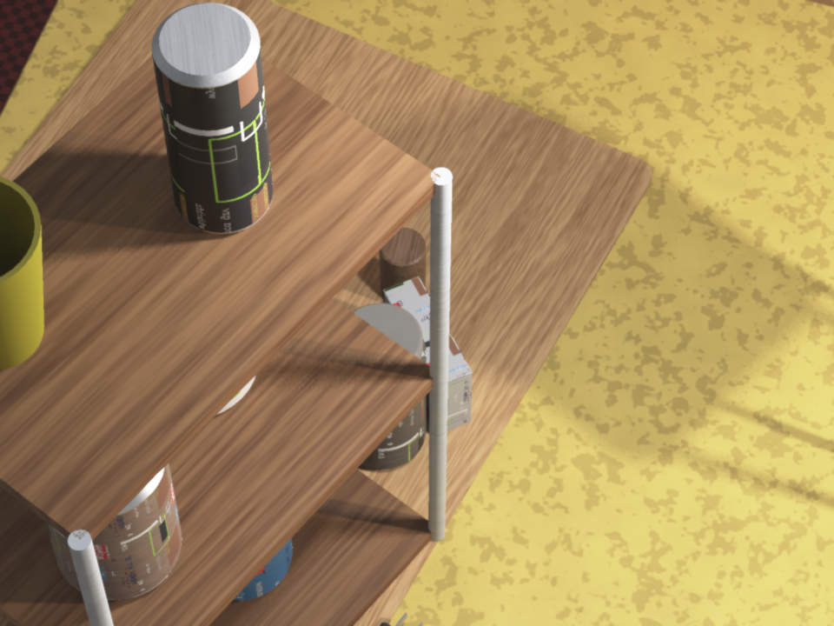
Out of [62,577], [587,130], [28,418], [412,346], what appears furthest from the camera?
[587,130]

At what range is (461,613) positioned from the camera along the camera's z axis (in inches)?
63.57

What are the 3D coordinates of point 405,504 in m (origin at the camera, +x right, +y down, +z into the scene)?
(-0.008, 0.132, 1.644)

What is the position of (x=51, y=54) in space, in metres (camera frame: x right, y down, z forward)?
(-0.286, -0.203, 1.872)

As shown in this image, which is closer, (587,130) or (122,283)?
(122,283)

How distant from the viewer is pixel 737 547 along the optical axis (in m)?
1.641

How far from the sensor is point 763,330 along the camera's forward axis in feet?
5.693

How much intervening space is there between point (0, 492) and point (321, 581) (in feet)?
0.911

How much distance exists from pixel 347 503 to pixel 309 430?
8.43 inches

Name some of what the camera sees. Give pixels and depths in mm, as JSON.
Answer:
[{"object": "cylinder", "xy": [402, 259], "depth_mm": 1697}]

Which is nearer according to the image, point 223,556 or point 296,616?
point 223,556

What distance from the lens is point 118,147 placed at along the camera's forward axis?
129.9 centimetres

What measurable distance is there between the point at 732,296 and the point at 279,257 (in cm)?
57.8

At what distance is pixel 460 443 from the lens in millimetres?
1683

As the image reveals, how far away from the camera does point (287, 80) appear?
132.3cm

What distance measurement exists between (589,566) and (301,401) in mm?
288

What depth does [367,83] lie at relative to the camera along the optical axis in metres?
1.854

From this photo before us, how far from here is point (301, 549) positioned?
162.6 cm
